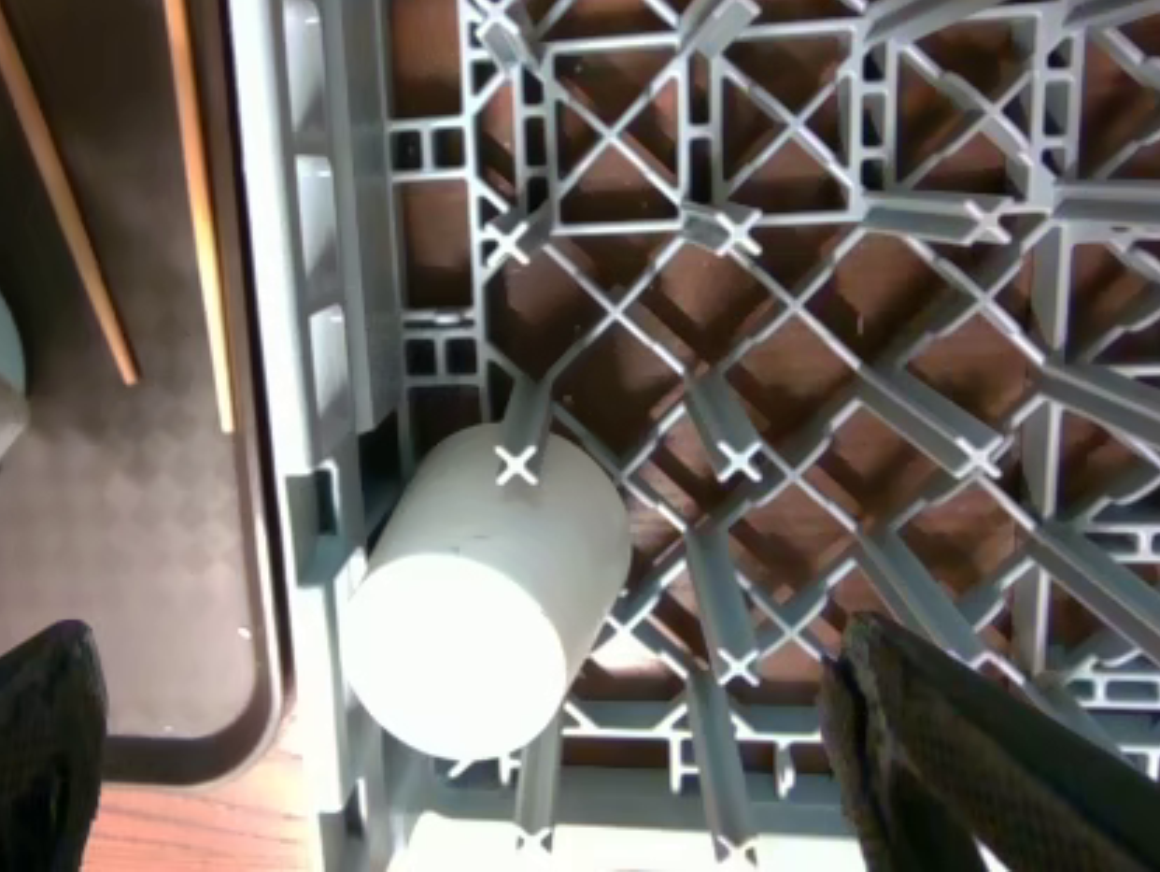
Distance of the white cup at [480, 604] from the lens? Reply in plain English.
Relative to the camera, the white cup at [480, 604] sits at a depth of 22.7 centimetres.
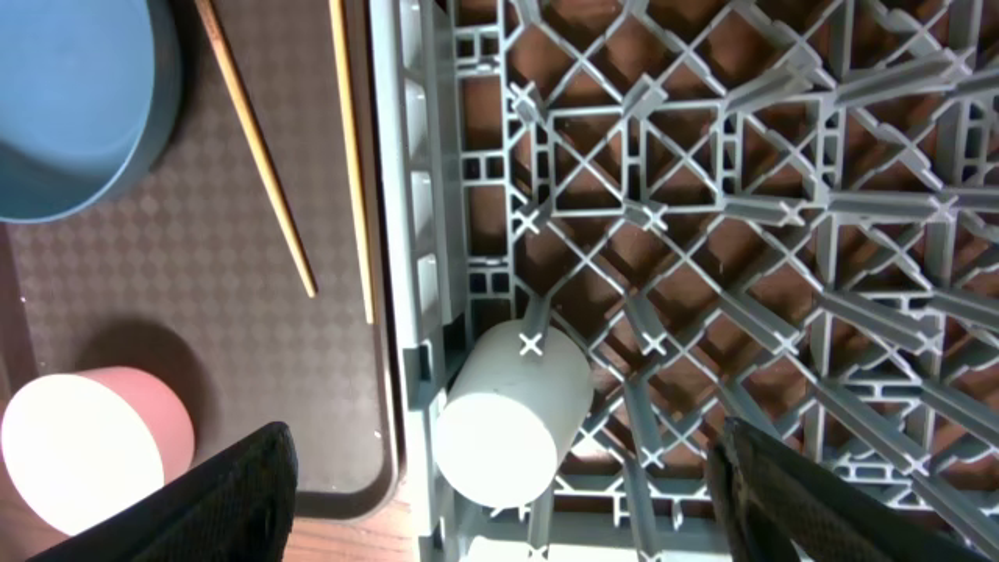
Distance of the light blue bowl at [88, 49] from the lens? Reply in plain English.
Relative to the camera, the light blue bowl at [88, 49] sits at a depth of 32.4 centimetres.
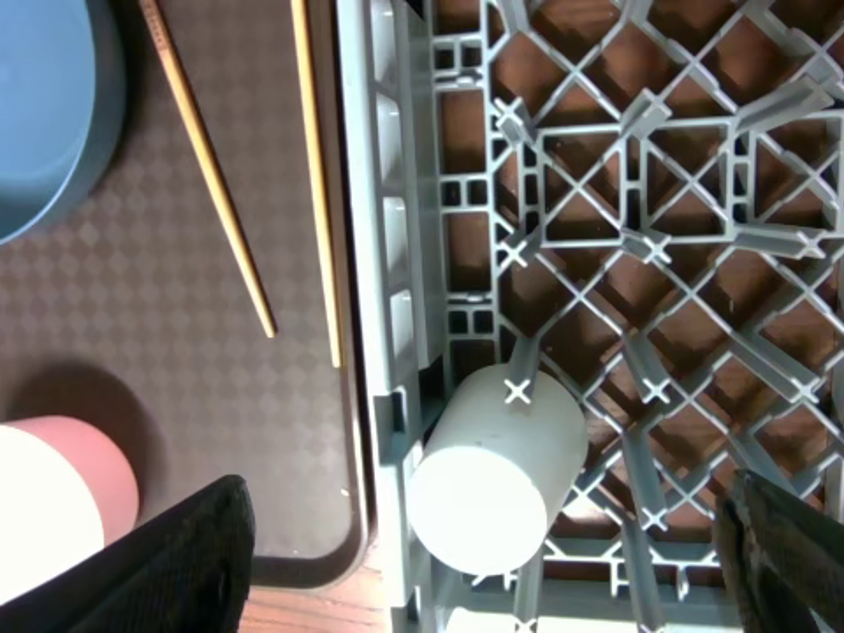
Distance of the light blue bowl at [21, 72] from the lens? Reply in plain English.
Relative to the camera, the light blue bowl at [21, 72] sits at a depth of 32.7 centimetres.
